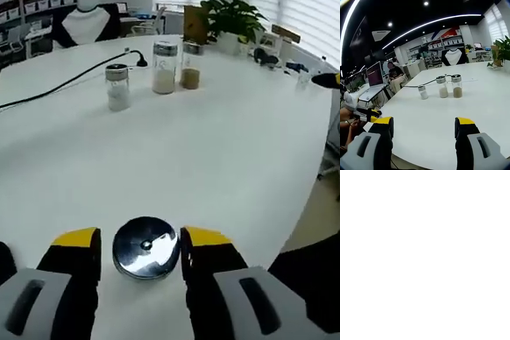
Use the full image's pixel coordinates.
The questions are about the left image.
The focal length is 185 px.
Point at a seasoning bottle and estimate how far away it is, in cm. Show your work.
Location: (117, 86)
Endpoints: (107, 88), (128, 87)
Size in pixels = sqrt((128 - 107)^2 + (88 - 87)^2) = 21 px
Actual size ≈ 4.2 cm
Distance from the camera = focal length * actual size / size in pixels = 185 * 4.2 / 21 = 37.0 cm
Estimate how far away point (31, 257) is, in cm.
15.8
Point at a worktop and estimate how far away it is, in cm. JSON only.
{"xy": [207, 158], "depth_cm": 28.1}
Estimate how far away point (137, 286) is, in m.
0.148
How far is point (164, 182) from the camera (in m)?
0.247
